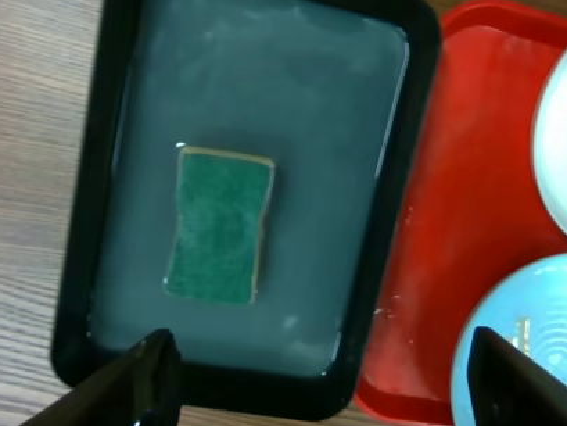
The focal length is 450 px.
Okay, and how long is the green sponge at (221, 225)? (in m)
0.093 meters
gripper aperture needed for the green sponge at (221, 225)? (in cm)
5.3 centimeters
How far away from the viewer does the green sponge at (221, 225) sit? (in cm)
27.2 centimeters
